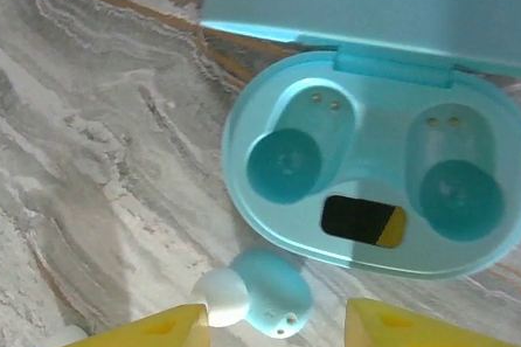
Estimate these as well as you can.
Along the image's horizontal axis, which side of the jaws does the lid at (424, 18) fall on? right
Is the claw currently positioned left of the open teal charging case at (382, 177)? True or false? true
From the camera's viewpoint, does the lid at (424, 18) sit closer or farther than the open teal charging case at (382, 177)? closer
